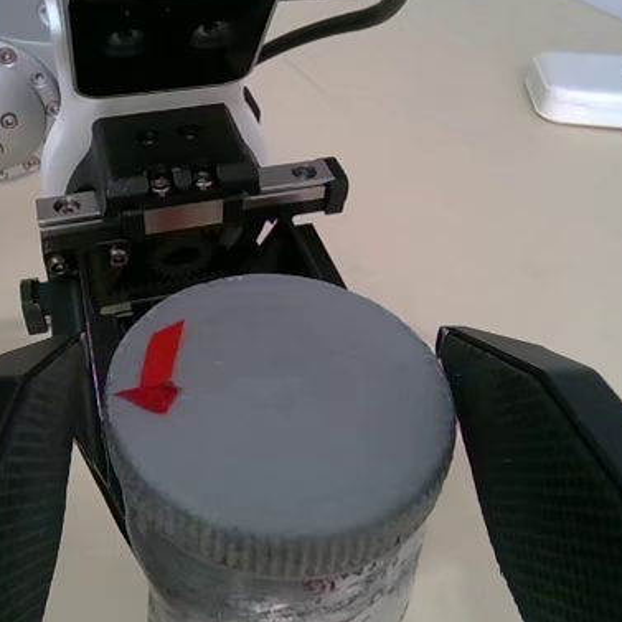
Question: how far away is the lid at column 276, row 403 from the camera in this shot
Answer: Maybe 8.9 centimeters.

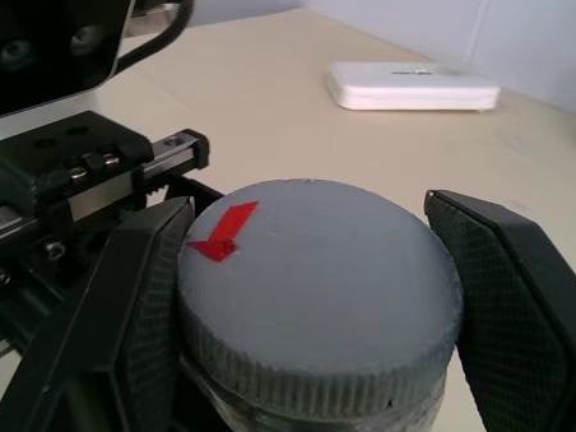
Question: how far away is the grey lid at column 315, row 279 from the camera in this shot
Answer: Maybe 8.2 centimeters.

